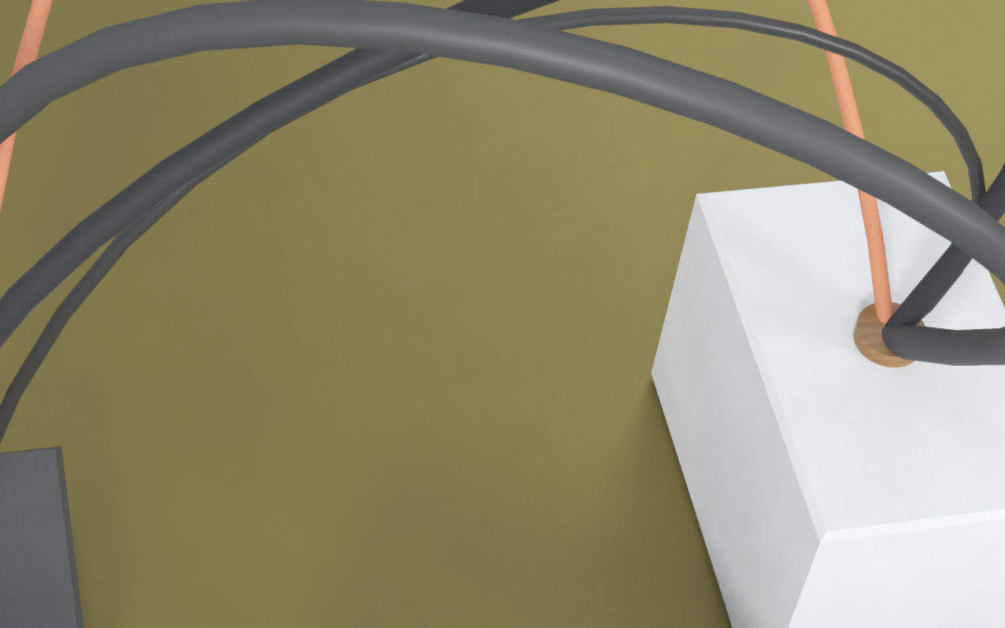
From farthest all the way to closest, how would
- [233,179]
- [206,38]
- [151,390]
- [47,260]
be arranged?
1. [233,179]
2. [151,390]
3. [47,260]
4. [206,38]

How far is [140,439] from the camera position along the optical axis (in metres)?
0.746

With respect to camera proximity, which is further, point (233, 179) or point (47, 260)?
point (233, 179)

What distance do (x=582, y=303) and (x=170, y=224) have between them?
14.3 centimetres

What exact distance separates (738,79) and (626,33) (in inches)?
1.82

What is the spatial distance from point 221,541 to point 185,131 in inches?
6.83

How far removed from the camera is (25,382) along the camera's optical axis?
61.4 cm

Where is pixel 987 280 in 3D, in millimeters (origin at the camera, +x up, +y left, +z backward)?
(10, -144, -702)

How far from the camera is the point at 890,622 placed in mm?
681

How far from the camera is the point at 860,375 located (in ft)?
2.209

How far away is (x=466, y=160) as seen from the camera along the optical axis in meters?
0.837

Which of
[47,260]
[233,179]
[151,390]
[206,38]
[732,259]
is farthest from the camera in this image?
[233,179]

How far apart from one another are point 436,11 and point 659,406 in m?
0.313

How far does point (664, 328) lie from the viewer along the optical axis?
76.2 centimetres

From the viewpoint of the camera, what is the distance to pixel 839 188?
0.719m

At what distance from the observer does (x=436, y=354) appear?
0.780 metres

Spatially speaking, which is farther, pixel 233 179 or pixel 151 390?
pixel 233 179

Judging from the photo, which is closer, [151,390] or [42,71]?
[42,71]

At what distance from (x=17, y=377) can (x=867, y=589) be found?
242 mm

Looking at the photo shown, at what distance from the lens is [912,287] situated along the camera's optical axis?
697 mm

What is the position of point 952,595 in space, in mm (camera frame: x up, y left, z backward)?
(-81, -129, -677)

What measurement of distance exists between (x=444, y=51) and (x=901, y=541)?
233mm

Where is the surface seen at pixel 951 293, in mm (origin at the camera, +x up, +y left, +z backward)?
(6, -133, -697)
